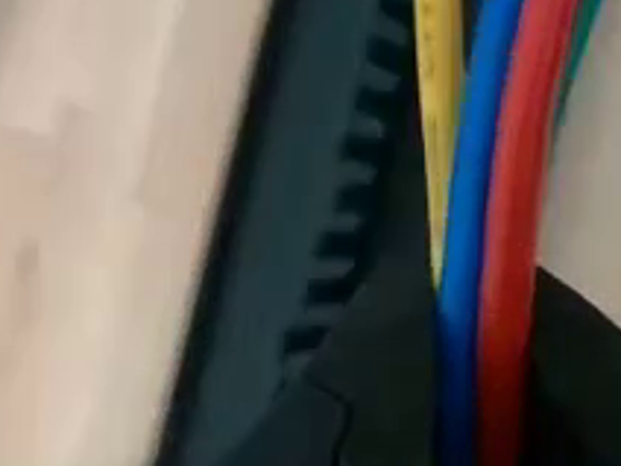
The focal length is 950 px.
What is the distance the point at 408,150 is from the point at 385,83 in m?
0.02

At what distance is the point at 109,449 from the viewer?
33.9cm

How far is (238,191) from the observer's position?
32.2 centimetres

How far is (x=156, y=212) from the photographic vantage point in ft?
1.11

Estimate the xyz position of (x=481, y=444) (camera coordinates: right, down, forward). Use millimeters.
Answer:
(14, 17, 79)

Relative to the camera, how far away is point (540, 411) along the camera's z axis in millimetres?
76

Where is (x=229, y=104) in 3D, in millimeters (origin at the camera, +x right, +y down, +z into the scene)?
(-27, -45, 327)

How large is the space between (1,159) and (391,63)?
15.9 cm

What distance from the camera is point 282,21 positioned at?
12.61 inches

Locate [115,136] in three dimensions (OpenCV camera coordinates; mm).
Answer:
(-70, -35, 347)

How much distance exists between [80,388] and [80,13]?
13.7 cm

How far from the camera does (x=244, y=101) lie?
325 mm

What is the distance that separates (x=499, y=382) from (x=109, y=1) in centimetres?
30.3

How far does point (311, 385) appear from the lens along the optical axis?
75mm

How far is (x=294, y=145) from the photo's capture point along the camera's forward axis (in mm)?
315

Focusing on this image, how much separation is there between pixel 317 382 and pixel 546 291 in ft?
0.10

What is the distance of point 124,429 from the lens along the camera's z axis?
0.34m

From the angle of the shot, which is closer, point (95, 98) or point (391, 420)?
point (391, 420)

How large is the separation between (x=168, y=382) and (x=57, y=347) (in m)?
0.05

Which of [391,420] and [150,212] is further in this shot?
[150,212]
